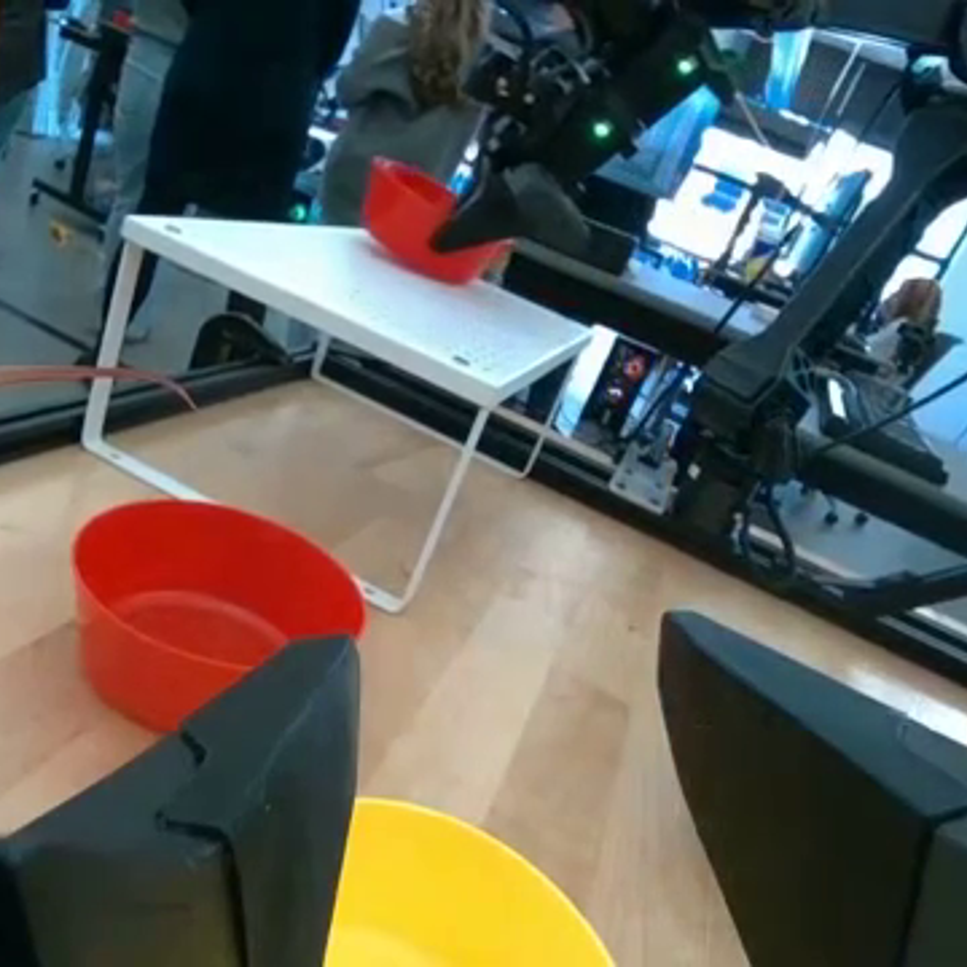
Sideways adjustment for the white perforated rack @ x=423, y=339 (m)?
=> Left by 0.010 m.
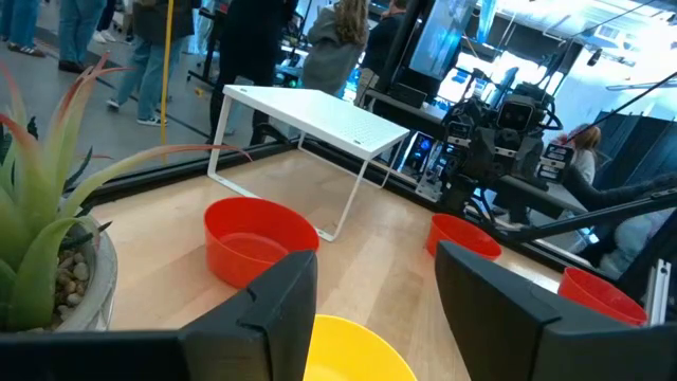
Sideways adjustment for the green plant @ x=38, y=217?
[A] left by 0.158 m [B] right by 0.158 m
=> [A] left by 0.158 m
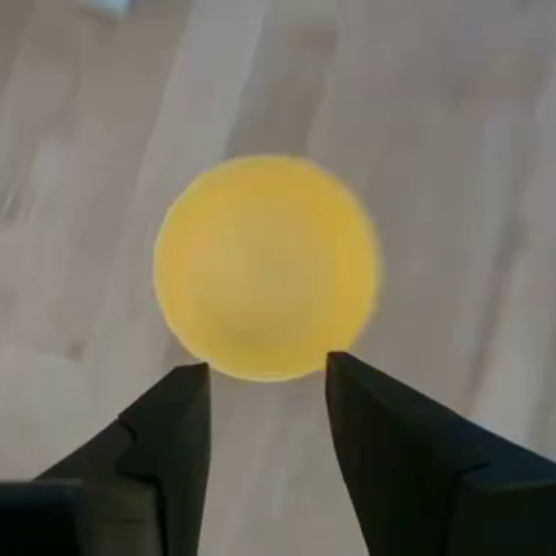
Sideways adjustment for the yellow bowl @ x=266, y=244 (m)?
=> Right by 0.019 m.
